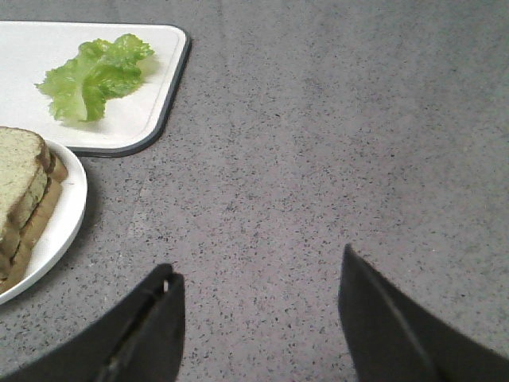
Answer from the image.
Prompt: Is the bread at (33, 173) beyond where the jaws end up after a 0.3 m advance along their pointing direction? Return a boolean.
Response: false

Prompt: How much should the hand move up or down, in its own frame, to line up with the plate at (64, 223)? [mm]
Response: 77 mm down

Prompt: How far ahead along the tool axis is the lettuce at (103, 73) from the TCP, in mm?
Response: 353 mm

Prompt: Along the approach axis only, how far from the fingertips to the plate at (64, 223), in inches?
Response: 7.7 in

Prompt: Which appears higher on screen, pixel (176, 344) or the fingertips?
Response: the fingertips

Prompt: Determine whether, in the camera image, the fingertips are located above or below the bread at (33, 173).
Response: below

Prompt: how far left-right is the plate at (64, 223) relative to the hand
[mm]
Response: 160 mm left

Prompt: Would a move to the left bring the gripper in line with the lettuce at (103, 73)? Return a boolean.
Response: true

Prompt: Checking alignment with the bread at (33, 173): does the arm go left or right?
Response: left

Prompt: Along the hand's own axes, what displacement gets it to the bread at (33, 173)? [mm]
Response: 182 mm left, 35 mm down, 203 mm forward

